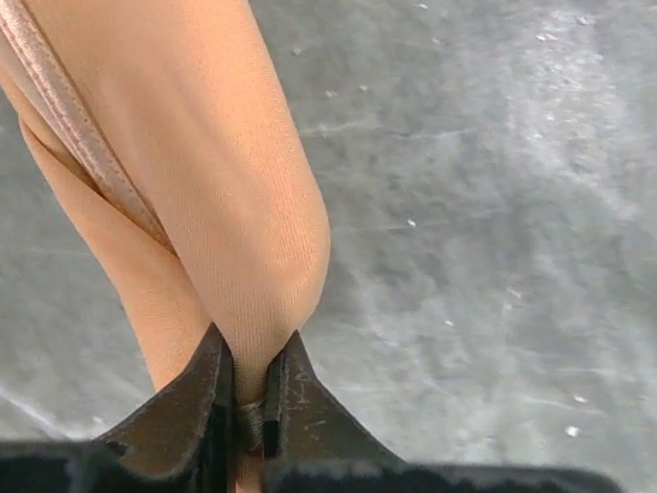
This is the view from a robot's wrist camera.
Input: distance camera the spot at pixel (472, 36)
[centimeters] Just the number.
Output: 15.9
Input: So how far away from us is the spot at pixel (500, 416) in this picture? [centimeters] Just the number.
Output: 18.8
Input: What's the distance from my viewpoint to the spot at pixel (335, 147)? [centimeters] Just the number.
Output: 16.5
